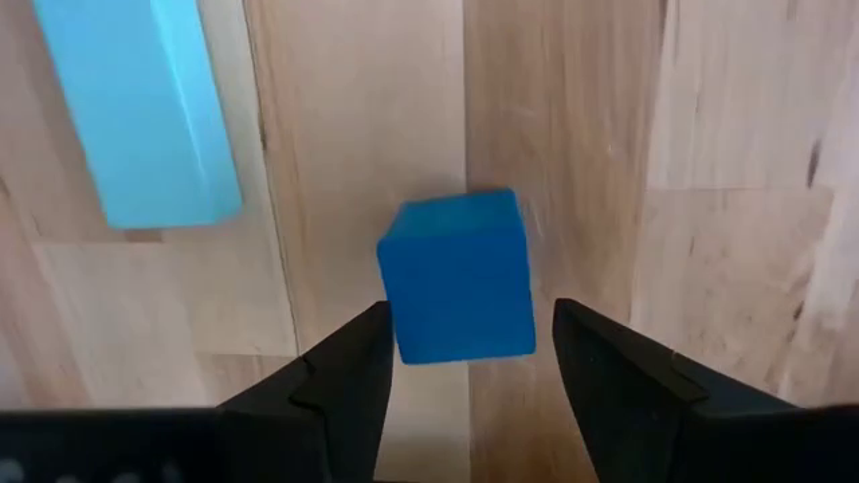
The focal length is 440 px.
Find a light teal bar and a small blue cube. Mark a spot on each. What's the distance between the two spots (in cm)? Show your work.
Light teal bar: pixel (126, 44), depth ≈ 9.4 cm
Small blue cube: pixel (451, 254), depth ≈ 9.1 cm
Difference in the image plane ≈ 8.5 cm
Depth difference = 9.4 − 9.1 = 0.3 cm
Distance = √(difference in the image plane² + depth difference²) = √(8.5² + 0.3²) = 8.5 cm
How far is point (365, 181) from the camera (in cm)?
11.8
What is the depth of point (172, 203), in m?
0.107
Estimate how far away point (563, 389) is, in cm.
13.6
